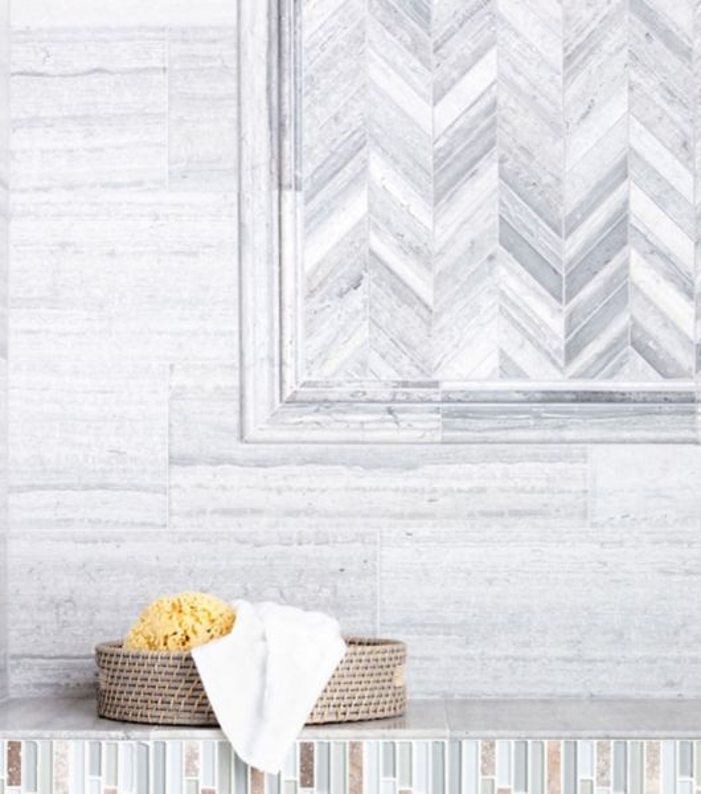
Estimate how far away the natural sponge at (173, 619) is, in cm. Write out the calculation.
Opposite edges: (132, 625), (233, 625)
Actual span: about 12.9 cm
Span in pixels = 233 - 132 = 101 px
Focal length: about 1540 px
Distance = focal length * actual span / span in pixels = 1540 * 12.9 / 101 = 196.7 cm
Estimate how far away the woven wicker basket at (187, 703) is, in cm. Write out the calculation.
Opposite edges: (96, 685), (405, 679)
Actual span: about 38.9 cm
Span in pixels = sqrt((405 - 96)^2 + (685 - 679)^2) = 309 px
Distance = focal length * actual span / span in pixels = 1540 * 38.9 / 309 = 193.9 cm
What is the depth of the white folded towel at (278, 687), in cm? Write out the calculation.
Opposite edges: (320, 612), (240, 759)
Actual span: about 20.4 cm
Span in pixels = sqrt((320 - 240)^2 + (759 - 612)^2) = 167 px
Distance = focal length * actual span / span in pixels = 1540 * 20.4 / 167 = 188.1 cm
